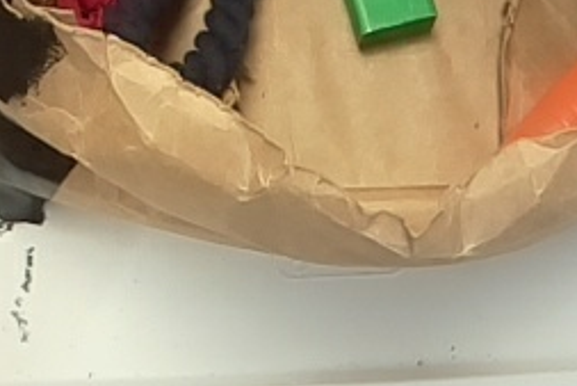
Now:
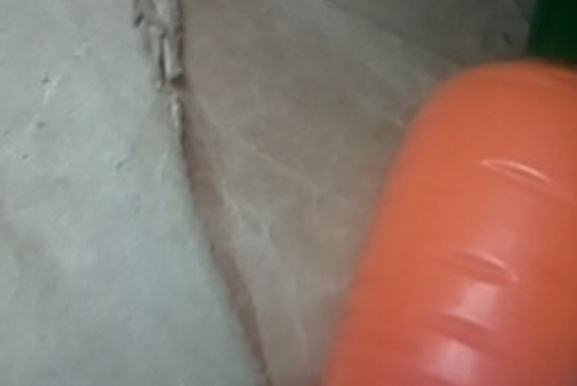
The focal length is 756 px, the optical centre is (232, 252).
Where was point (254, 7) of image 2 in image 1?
[541, 12]
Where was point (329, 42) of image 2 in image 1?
[562, 32]
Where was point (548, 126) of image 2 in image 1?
out of view
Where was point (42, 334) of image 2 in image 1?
[439, 86]
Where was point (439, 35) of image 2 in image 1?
out of view
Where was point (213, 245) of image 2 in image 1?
[502, 79]
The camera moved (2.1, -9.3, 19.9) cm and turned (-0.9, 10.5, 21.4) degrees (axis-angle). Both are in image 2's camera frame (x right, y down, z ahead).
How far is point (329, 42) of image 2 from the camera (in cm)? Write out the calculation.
In image 1: (562, 32)
Lens distortion: too large to triangulate
Depth by eye ≈ 10.3 cm
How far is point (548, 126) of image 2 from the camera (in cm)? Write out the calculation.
In image 1: out of view, so can't triangulate
Depth by eye ≈ 7.8 cm
